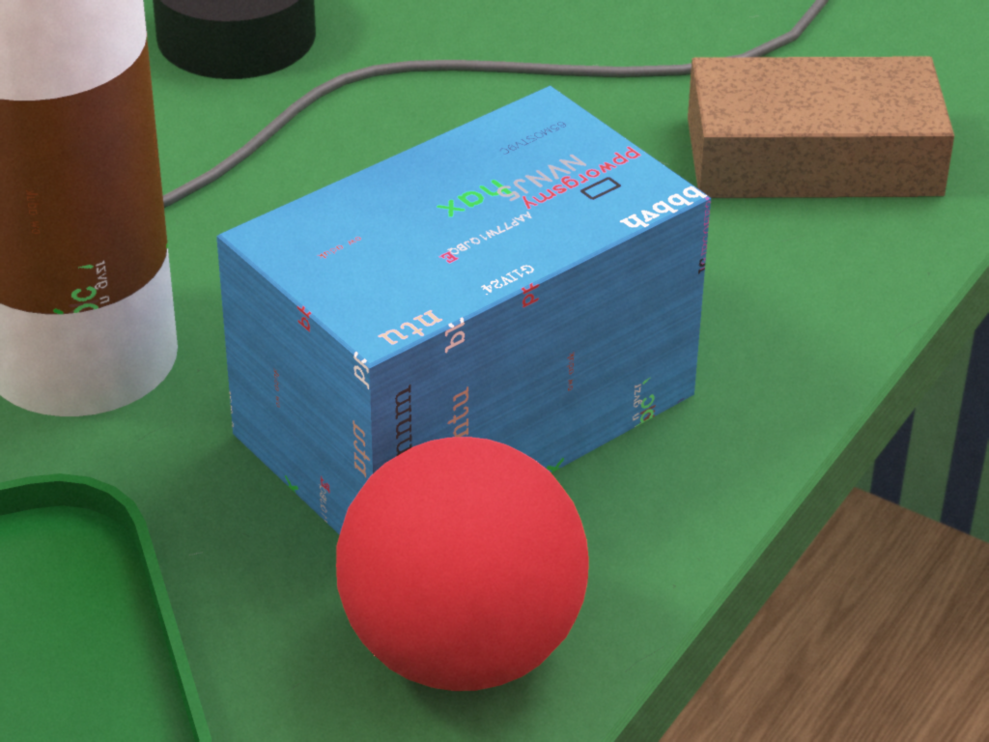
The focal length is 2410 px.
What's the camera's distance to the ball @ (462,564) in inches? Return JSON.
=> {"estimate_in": 23.7}
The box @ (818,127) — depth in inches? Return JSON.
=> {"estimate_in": 31.6}
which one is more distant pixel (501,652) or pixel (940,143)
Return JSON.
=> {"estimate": "pixel (940,143)"}
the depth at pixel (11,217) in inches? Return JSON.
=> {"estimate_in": 26.8}
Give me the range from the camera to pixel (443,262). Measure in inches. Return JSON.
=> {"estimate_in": 26.1}
